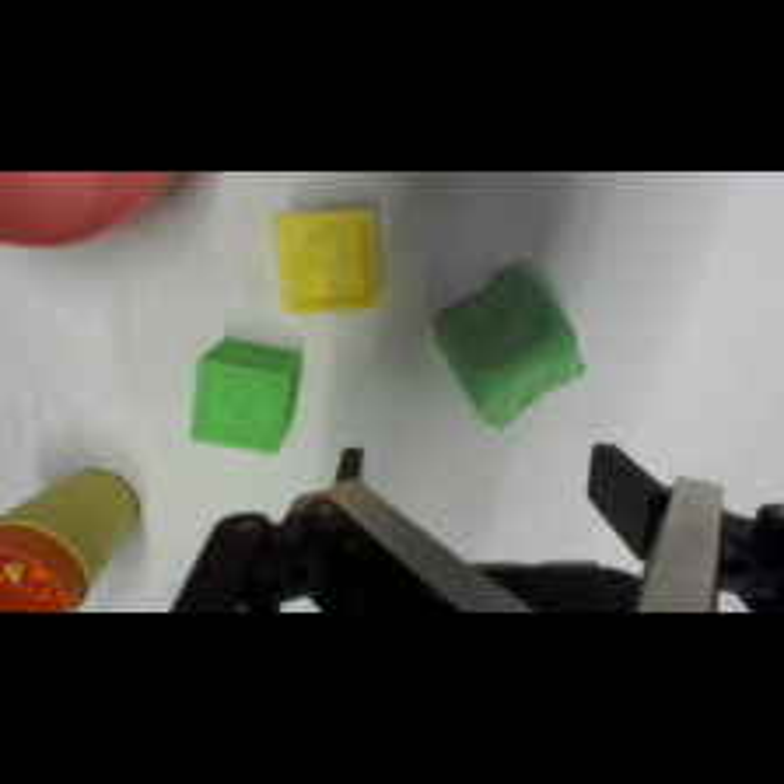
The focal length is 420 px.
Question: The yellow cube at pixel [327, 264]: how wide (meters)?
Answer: I'd say 0.053 meters.

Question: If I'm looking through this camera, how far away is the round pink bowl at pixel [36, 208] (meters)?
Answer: That's 0.248 meters.

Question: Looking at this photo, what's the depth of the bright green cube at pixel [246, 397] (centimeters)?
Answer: 26.5 centimeters or so.

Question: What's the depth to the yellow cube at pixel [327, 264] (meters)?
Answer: 0.241 meters, roughly.

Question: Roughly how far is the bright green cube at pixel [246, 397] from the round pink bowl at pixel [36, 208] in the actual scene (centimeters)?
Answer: That's roughly 16.2 centimeters.

